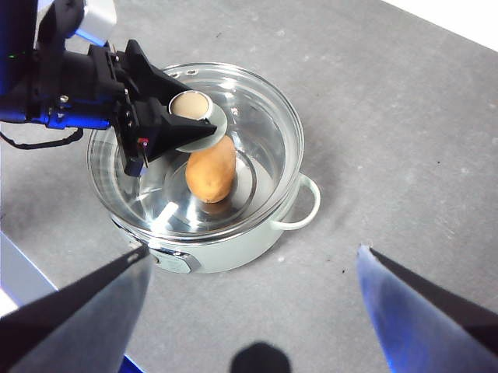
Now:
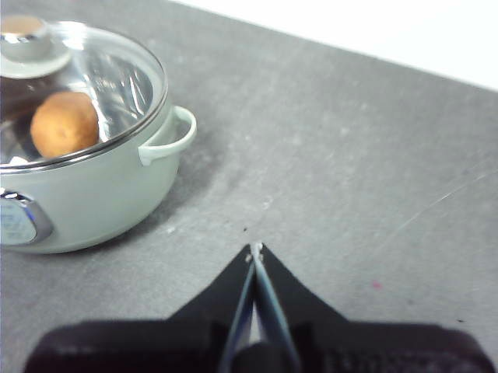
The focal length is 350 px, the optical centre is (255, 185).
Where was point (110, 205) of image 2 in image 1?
[242, 254]
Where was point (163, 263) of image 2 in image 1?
[273, 290]
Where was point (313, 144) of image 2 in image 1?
[426, 184]
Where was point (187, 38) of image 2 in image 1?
[316, 27]
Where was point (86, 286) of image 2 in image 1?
[216, 298]
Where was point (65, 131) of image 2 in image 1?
[211, 182]
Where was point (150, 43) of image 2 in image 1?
[278, 32]
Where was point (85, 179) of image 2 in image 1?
[229, 246]
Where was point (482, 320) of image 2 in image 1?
out of view
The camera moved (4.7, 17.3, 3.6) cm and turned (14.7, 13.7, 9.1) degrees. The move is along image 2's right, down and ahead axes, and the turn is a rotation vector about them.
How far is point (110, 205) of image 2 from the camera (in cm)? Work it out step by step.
In image 1: (242, 254)
Lens distortion: small
Corrected for the turn = (242, 254) rotated by (-14.7, -13.7, -9.1) degrees = (171, 368)
Shift in y = 368 - 205 = 163 px
Pixels from centre = 368 - 185 = 183 px
Depth = (focal length * move down - pixels from centre * move ahead) / shift = (350 * 17.3 - 183 * 3.6) / 163 = (6055 - 658.8) / 163 = 5396.2 / 163 = 33.1 cm
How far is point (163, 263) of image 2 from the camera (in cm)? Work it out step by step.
In image 1: (273, 290)
Lens distortion: small
Corrected for the turn = (273, 290) rotated by (-14.7, -13.7, -9.1) degrees = (212, 403)
Shift in y = 403 - 263 = 140 px
Pixels from centre = 403 - 185 = 218 px
Depth = (focal length * move down - pixels from centre * move ahead) / shift = (350 * 17.3 - 218 * 3.6) / 140 = (6055 - 784.8) / 140 = 5270.2 / 140 = 37.6 cm
